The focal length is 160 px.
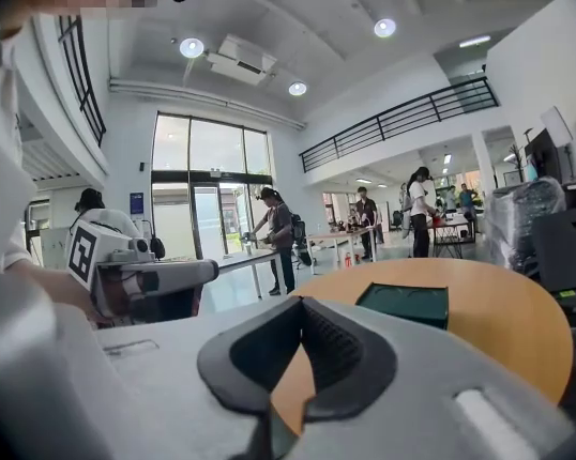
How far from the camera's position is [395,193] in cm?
598.9

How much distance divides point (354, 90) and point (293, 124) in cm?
231.3

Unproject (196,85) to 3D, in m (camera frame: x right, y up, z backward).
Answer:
(-2.457, 3.625, -2.948)

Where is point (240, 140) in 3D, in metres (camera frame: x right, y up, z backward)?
(-1.484, 2.666, -4.395)

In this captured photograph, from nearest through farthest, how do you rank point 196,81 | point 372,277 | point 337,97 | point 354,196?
point 372,277 → point 196,81 → point 337,97 → point 354,196

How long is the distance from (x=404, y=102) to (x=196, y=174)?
5.56 metres

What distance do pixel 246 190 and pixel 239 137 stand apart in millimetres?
1700

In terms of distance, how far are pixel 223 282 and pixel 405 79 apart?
6.65 meters

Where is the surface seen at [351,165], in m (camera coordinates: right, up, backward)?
(1.783, 1.813, -4.105)

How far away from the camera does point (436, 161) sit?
361.8 cm

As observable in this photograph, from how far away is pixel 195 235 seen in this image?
364.8cm

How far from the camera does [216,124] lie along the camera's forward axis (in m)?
3.93

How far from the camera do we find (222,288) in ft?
10.06

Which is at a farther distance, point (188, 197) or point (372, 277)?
point (188, 197)

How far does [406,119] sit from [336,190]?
3.56m

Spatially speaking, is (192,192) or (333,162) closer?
(192,192)

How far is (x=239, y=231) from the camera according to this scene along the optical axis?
4482 mm

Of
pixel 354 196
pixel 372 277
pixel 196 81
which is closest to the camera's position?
pixel 372 277

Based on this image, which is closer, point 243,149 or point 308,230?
point 243,149

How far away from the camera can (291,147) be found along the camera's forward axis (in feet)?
17.26

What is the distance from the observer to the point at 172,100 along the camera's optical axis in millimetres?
2876

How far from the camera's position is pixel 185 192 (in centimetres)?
359.5

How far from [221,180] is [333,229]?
312.2 cm
